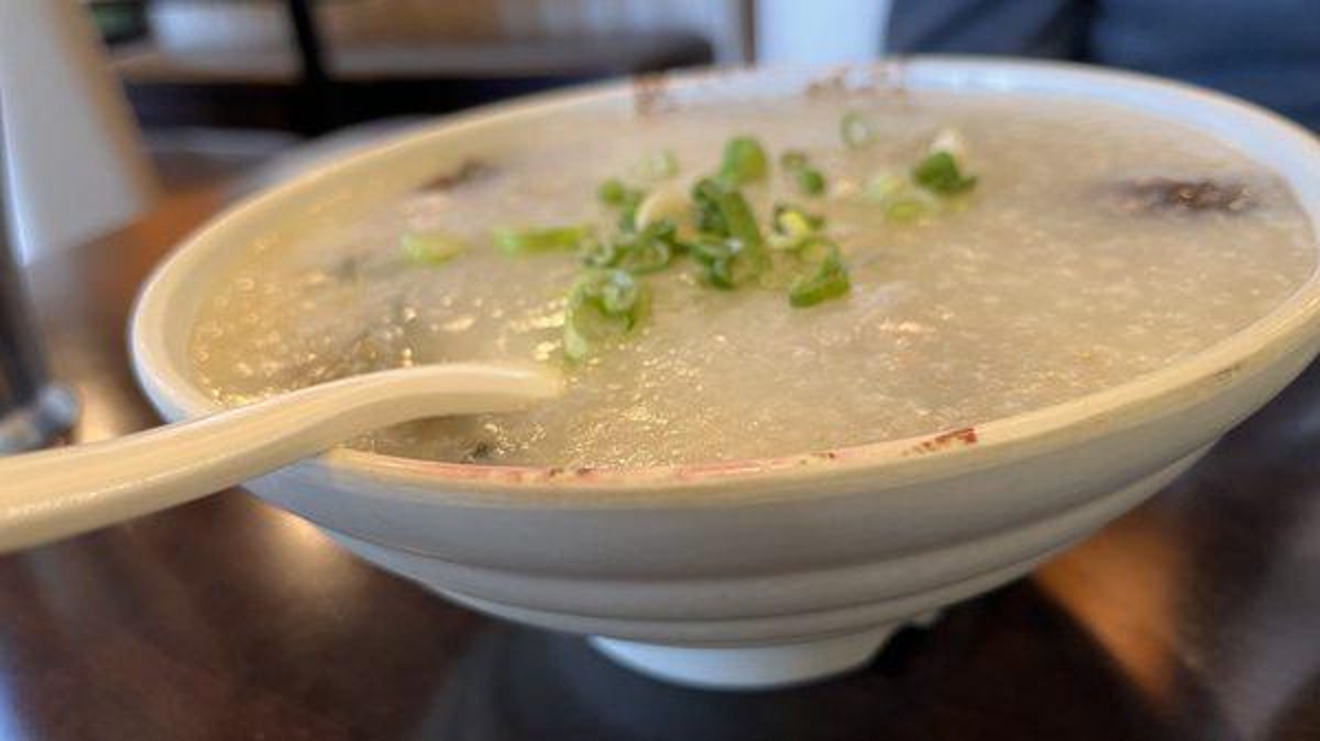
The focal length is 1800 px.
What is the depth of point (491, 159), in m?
0.417
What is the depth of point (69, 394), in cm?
42.9
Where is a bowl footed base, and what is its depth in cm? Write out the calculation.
Location: (753, 660)
Opposite edges: (595, 647), (938, 616)
Size in pixels = √((938 - 595)² + (647 - 616)²) = 344 px
Real size ≈ 5.6 cm
Distance = focal length × real size / size in pixels = 1800 × 5.6 / 344 = 29.3 cm
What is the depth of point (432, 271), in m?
0.351
